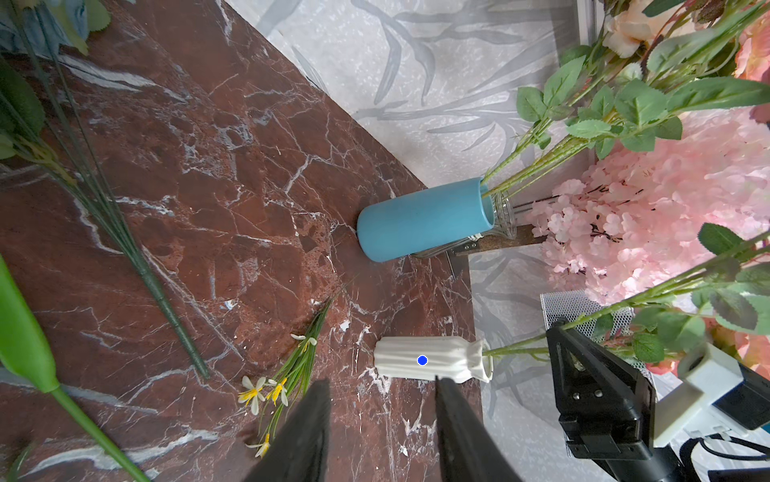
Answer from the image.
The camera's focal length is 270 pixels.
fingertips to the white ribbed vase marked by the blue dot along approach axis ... 210 mm
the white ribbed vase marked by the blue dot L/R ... right
